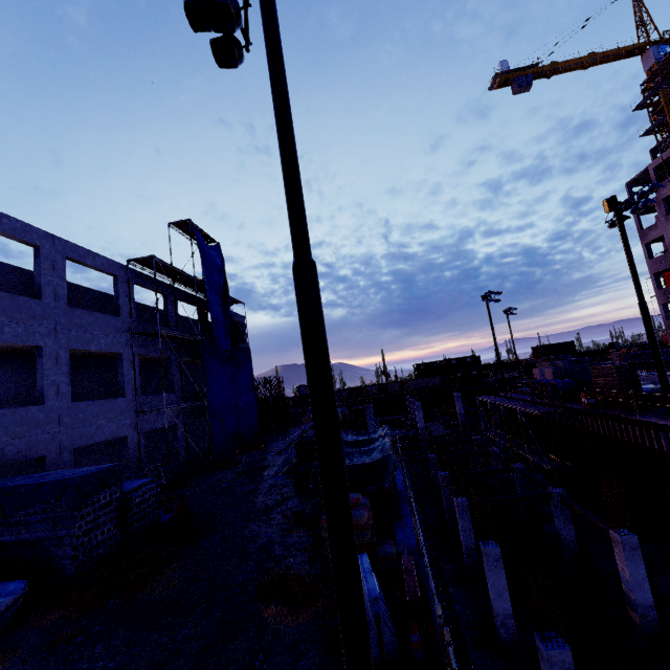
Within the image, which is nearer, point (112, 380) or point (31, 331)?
point (31, 331)

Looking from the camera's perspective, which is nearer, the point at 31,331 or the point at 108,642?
the point at 108,642

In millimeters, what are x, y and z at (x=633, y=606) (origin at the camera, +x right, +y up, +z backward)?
(11208, -10187, -12562)

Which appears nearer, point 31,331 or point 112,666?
point 112,666

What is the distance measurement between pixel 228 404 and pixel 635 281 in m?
24.4

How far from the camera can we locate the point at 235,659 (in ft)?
17.9

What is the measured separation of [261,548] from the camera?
909 cm

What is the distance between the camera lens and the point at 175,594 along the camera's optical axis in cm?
767

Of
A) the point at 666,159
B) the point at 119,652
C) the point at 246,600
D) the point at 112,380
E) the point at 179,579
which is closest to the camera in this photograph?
the point at 119,652

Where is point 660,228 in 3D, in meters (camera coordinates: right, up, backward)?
(39.57, 12.94, -40.78)

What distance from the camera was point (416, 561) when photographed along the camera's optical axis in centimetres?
736

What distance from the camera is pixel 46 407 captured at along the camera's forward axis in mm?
12453

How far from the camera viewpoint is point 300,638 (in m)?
5.52

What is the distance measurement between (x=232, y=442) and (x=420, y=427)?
61.1 ft

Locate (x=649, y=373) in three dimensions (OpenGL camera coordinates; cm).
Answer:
(3498, -425, -3725)

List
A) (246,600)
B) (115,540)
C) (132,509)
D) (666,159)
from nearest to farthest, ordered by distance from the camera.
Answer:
1. (246,600)
2. (115,540)
3. (132,509)
4. (666,159)

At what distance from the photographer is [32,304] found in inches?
495

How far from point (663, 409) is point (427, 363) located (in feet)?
169

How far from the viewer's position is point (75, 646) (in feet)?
21.0

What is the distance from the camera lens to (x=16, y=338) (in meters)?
11.8

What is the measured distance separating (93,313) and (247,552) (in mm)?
12683

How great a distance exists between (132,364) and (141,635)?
13.4 metres

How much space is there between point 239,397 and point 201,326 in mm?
5984
